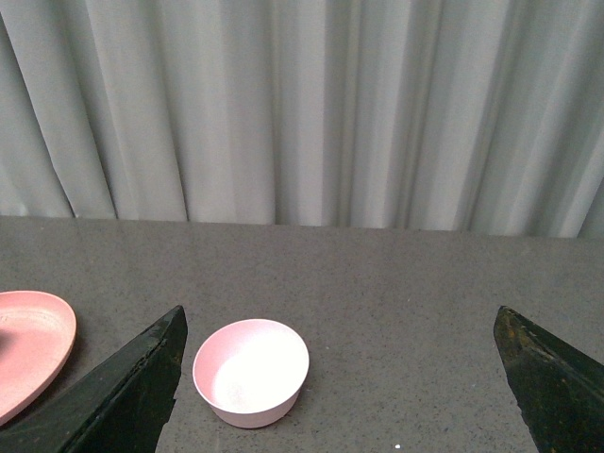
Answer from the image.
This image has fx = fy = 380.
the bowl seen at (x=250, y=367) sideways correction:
7 cm left
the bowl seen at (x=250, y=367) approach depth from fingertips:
23 cm
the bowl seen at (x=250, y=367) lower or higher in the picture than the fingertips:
lower
